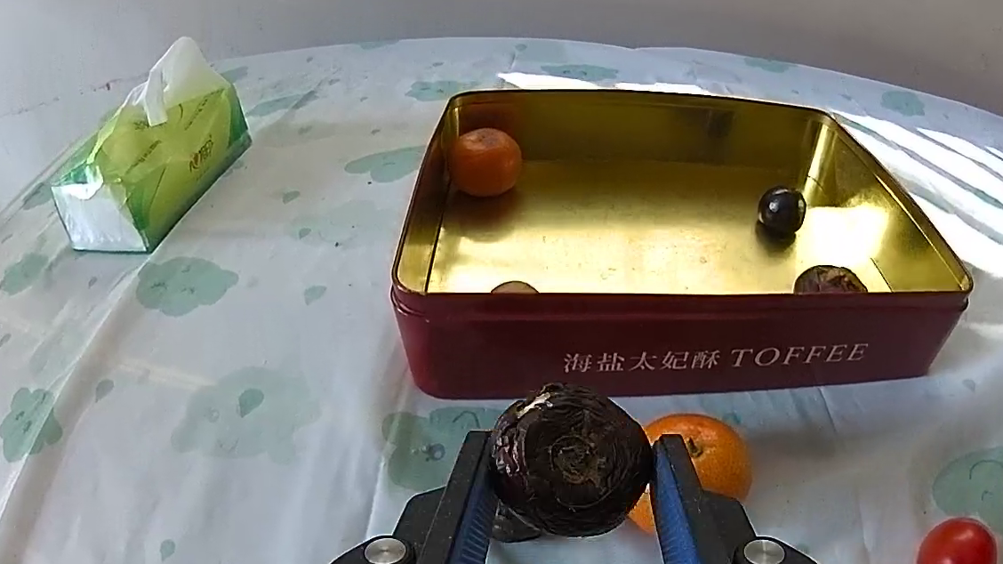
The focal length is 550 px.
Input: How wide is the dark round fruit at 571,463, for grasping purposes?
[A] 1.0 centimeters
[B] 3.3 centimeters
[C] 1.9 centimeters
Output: B
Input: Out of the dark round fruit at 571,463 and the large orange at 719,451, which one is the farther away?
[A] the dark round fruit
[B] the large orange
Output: B
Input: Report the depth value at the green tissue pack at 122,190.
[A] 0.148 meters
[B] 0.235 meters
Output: B
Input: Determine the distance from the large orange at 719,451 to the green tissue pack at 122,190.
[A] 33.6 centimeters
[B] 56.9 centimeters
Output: A
